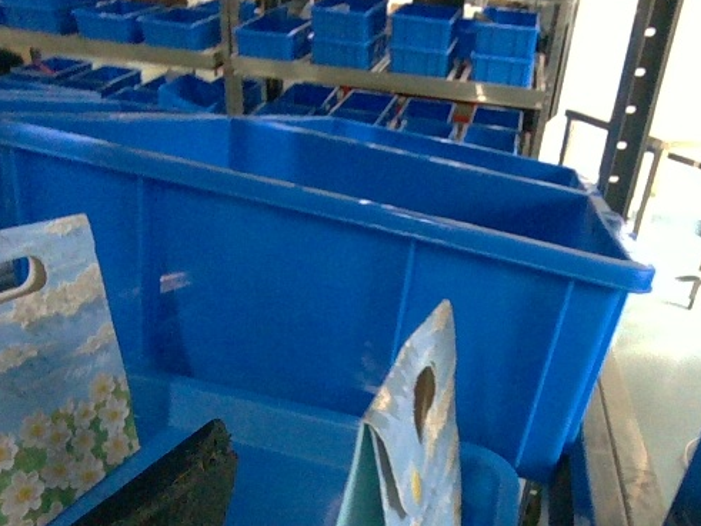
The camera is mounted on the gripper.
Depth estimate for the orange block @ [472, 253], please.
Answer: I'd need a view that shows the orange block, and this one doesn't.
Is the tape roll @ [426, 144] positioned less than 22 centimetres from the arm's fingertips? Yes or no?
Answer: There isn't a tape roll in this view.
Point to a gift bag.
Answer: [409, 515]
